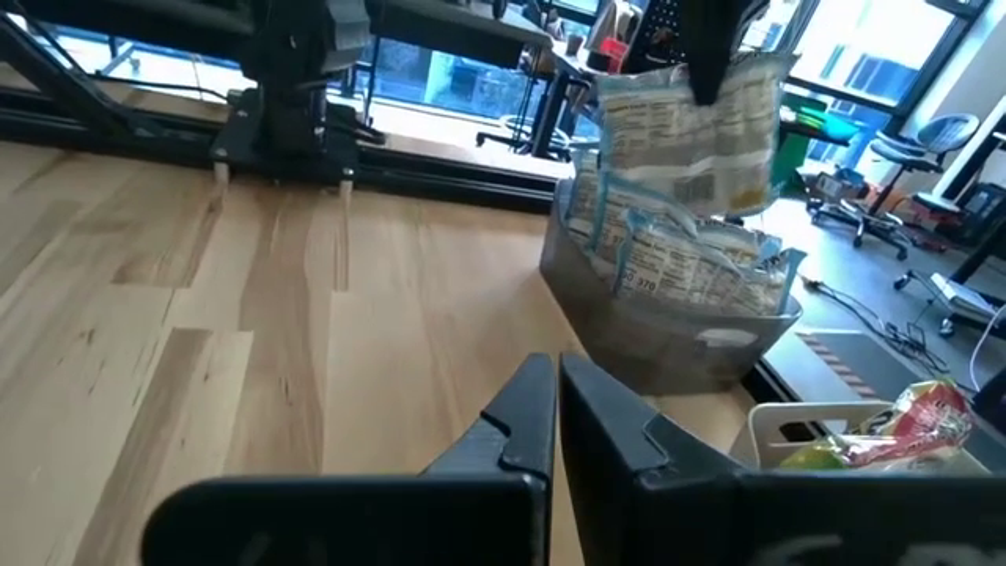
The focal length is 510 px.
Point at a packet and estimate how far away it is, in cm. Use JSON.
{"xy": [909, 439], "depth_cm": 22.0}
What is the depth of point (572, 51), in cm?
242.6
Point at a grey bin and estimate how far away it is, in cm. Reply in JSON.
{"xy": [676, 352], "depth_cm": 35.7}
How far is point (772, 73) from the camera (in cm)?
33.7
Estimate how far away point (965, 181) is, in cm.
396.7
